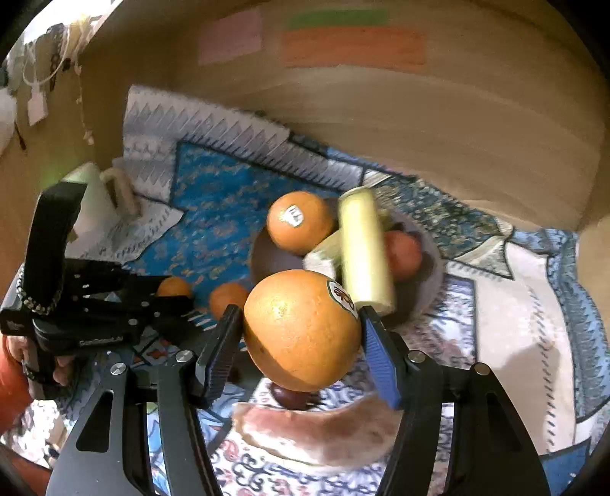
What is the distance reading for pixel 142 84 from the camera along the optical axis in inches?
11.13

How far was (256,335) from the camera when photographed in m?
0.093

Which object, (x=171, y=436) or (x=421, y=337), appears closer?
(x=171, y=436)

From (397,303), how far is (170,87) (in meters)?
0.549

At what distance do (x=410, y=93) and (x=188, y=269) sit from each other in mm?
345

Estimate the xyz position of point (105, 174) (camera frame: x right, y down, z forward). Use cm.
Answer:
(-29.0, -11.7, 24.8)

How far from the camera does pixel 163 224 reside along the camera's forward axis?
0.316 m

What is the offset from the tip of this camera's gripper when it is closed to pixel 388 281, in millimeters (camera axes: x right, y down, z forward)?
(63, -16, 30)

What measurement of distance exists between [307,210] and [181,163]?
7.84 inches

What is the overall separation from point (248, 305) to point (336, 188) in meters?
0.260

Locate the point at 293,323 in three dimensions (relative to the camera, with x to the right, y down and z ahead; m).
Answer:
(-0.002, 0.028, 0.089)

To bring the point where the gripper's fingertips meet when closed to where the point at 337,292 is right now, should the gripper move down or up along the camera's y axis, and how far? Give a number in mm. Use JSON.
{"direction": "up", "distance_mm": 19}

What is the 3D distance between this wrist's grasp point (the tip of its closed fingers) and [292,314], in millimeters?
41

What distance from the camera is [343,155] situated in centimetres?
31.3

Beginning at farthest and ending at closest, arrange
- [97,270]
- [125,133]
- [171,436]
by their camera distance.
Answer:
[125,133], [97,270], [171,436]

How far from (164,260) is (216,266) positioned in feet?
0.247

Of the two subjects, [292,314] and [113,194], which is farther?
[113,194]

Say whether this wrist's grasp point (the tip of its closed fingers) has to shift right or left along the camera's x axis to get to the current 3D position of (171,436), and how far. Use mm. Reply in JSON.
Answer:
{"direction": "left", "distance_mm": 33}

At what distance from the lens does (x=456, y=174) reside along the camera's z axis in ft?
0.846

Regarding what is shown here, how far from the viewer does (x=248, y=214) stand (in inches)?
12.07

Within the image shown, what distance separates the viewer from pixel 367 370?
0.153m

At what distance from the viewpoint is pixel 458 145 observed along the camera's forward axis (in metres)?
0.232

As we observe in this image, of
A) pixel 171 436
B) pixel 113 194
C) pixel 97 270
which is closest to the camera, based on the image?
pixel 171 436

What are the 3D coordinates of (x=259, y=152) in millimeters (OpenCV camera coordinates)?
(-51, -126, 275)

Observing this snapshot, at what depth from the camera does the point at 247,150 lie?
26.8 cm

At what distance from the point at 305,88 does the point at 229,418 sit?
1.270 ft

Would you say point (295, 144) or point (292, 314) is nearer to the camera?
point (292, 314)
